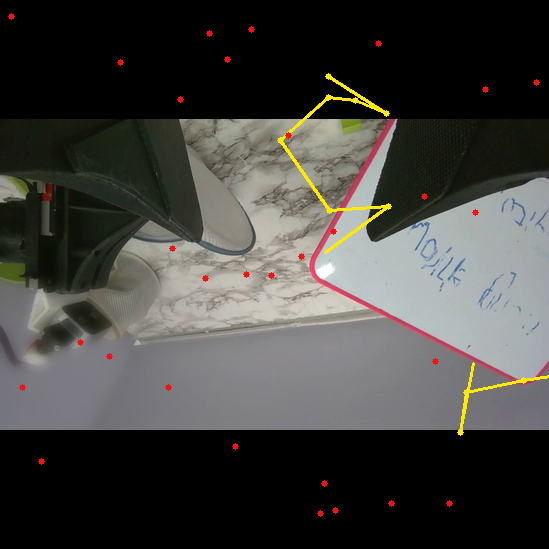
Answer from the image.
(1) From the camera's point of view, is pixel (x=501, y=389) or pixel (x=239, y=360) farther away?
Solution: Pixel (x=239, y=360).
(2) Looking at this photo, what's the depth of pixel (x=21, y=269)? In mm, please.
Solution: 634mm.
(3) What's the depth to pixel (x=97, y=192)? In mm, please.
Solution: 82mm.
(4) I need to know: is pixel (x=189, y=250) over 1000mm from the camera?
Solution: No.
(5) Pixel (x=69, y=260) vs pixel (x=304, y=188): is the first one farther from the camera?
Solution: No.
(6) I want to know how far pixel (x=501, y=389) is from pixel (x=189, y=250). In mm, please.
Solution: 627mm.
